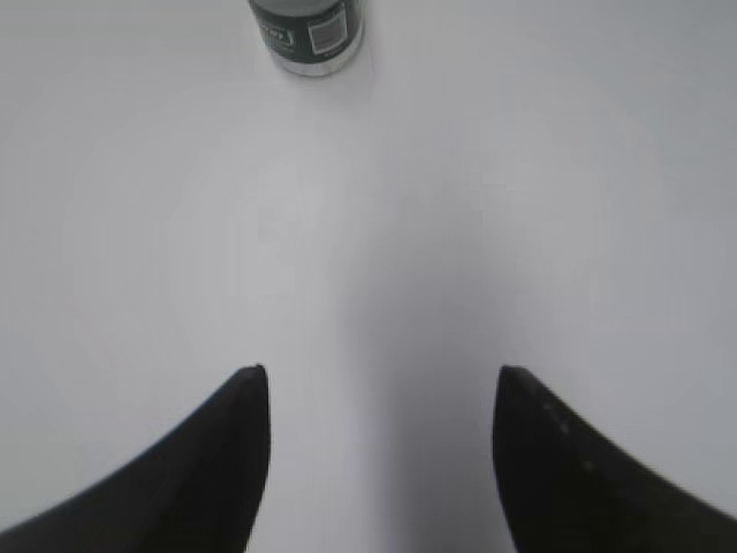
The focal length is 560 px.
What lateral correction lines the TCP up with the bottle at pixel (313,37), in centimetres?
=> From here, 3.4 centimetres left.
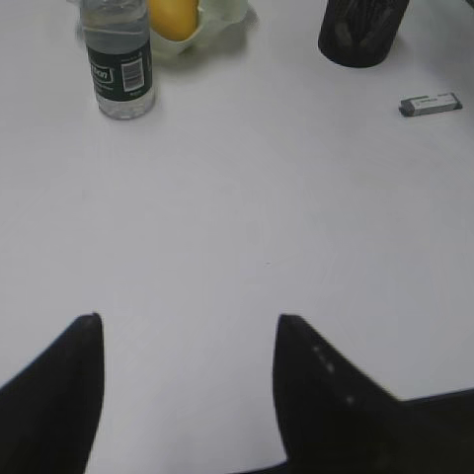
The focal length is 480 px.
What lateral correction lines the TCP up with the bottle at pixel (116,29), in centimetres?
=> From here, 5.6 centimetres left.
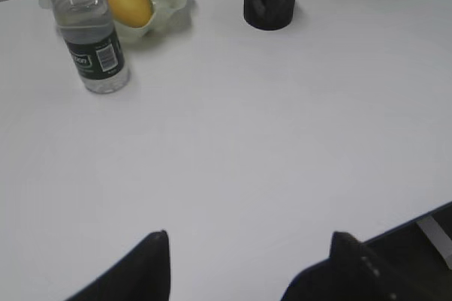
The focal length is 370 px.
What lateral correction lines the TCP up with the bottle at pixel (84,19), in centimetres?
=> From here, 16.7 centimetres left.
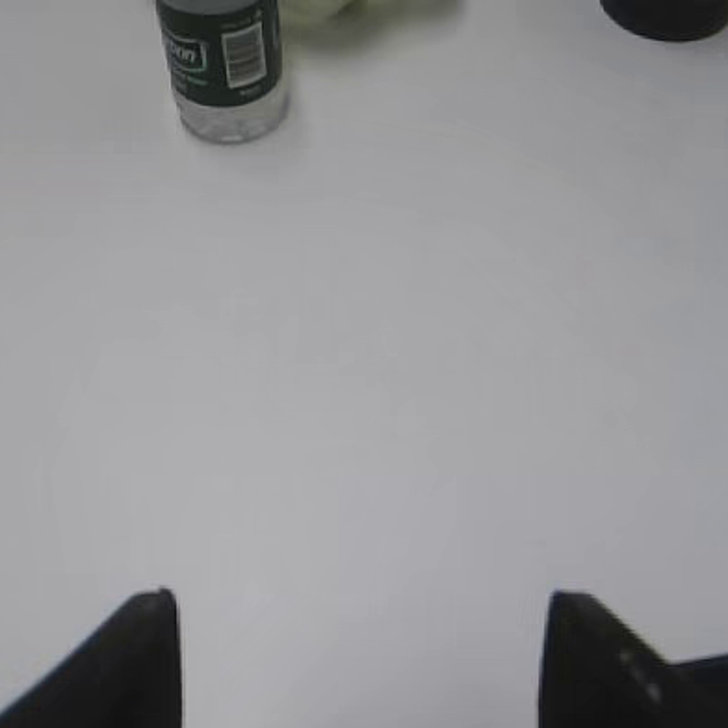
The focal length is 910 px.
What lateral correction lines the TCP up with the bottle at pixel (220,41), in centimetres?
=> From here, 6.1 centimetres left.
